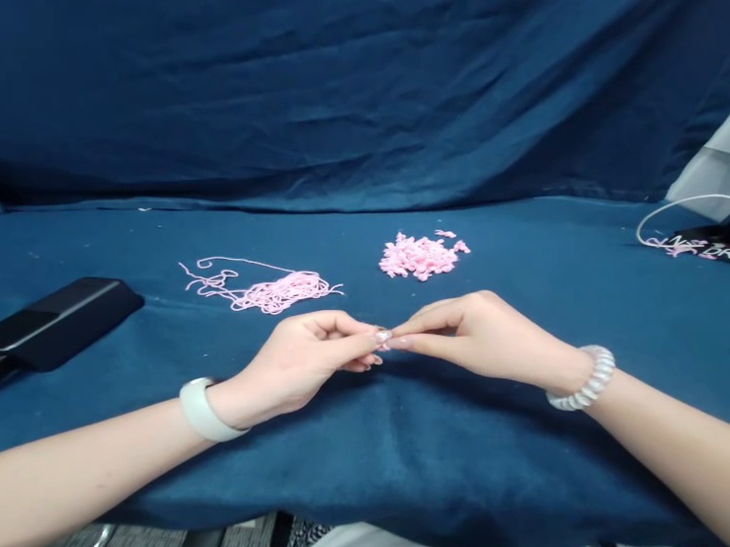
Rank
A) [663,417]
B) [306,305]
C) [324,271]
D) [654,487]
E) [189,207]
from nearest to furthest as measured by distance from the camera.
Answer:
[663,417], [654,487], [306,305], [324,271], [189,207]

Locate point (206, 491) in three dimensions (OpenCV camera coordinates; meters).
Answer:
(-0.107, 0.196, 0.196)

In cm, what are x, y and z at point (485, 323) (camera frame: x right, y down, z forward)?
(7.5, 4.1, 18.7)

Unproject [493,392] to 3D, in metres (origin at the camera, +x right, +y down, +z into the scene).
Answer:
(0.112, 0.137, 0.250)

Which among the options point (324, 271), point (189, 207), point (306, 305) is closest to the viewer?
point (306, 305)

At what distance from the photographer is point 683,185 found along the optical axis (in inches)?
22.83

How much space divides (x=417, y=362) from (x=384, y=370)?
3.2cm

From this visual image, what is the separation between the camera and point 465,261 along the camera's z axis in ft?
1.47

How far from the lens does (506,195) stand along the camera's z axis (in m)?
0.65

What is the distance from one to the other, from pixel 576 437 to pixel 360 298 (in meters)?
0.27

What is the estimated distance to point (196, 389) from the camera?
19.9 centimetres

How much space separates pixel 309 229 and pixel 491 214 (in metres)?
0.35

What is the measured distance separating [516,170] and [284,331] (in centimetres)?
59.0

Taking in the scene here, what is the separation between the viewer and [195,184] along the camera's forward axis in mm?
762

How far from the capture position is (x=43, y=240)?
61.4 cm

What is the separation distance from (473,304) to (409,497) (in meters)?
0.17

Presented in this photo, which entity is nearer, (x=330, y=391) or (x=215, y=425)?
(x=215, y=425)

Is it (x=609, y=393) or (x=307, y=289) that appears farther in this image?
(x=307, y=289)

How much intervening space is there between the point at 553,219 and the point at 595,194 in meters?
0.17

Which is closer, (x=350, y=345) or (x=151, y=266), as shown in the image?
(x=350, y=345)

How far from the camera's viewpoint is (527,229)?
54.0cm

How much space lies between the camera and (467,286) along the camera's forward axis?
400 mm

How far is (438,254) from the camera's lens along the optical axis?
1.469 ft
